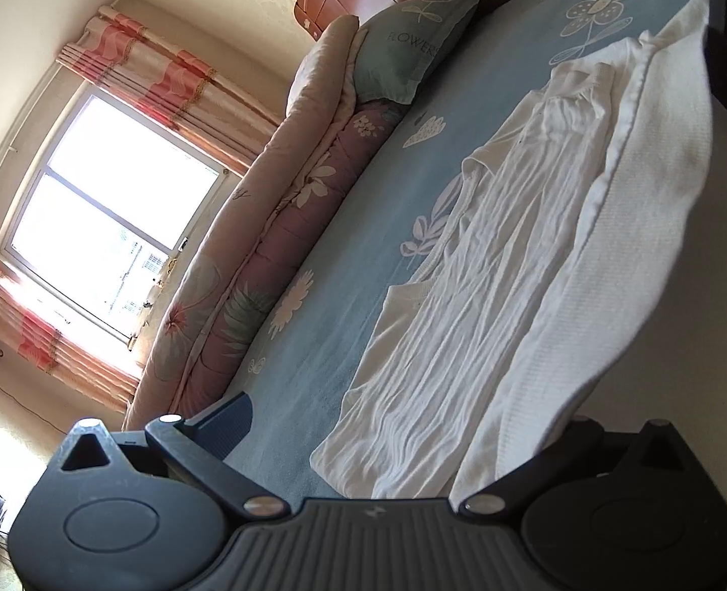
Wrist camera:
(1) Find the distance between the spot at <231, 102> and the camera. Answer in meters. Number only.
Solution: 2.071
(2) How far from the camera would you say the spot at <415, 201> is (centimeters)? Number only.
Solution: 46.2
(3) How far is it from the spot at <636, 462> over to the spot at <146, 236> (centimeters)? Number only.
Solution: 267.2
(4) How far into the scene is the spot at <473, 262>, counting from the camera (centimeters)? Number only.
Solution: 28.4
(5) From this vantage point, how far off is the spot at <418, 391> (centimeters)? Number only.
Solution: 25.4
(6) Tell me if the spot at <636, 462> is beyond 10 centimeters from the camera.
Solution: Nope
